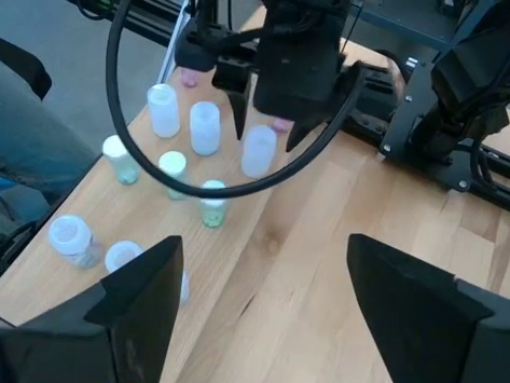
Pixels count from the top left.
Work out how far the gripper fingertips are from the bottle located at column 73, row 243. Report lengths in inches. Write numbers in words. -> ten inches
